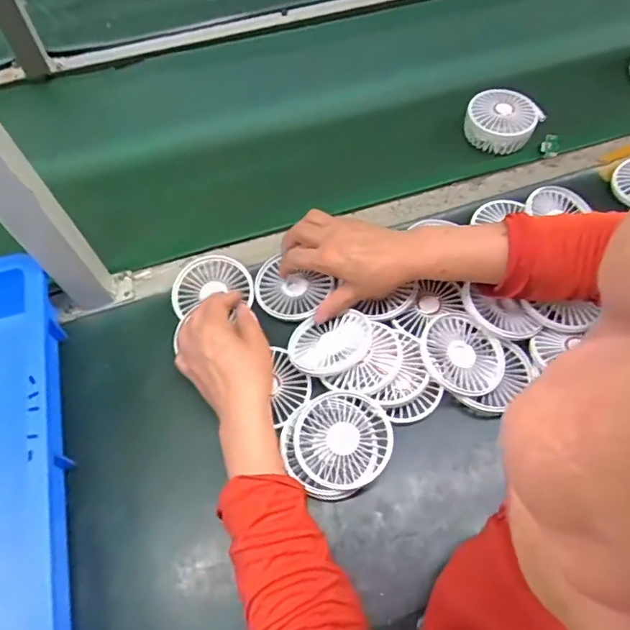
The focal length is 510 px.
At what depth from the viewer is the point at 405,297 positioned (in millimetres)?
553

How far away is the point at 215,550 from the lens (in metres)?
0.493

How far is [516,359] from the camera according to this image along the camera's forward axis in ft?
1.734

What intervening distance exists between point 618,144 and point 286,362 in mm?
526

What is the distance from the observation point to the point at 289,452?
480mm

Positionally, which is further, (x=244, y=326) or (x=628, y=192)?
(x=628, y=192)

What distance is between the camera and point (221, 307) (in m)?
0.498

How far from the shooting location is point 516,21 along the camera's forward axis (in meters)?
0.951

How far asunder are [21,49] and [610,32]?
0.896 metres

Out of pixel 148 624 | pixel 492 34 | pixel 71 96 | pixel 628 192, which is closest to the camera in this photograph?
pixel 148 624

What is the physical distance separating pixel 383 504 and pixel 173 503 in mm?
211

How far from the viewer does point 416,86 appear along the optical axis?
0.792 metres

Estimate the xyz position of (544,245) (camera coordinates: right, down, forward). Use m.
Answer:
(0.206, -0.062, 0.456)

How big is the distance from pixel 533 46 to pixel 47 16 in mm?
776

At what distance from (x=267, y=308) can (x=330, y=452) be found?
172mm

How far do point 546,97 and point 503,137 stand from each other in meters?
0.169

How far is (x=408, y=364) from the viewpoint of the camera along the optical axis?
1.637 feet

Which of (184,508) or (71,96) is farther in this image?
(71,96)

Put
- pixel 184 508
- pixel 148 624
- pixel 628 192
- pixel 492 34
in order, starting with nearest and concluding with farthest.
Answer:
pixel 148 624 → pixel 184 508 → pixel 628 192 → pixel 492 34

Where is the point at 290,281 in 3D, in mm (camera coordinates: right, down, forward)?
(-27, -38, 574)

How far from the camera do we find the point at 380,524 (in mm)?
469

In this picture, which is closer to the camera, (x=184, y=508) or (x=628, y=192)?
(x=184, y=508)

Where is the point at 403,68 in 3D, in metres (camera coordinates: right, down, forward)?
(0.134, -0.376, 0.775)
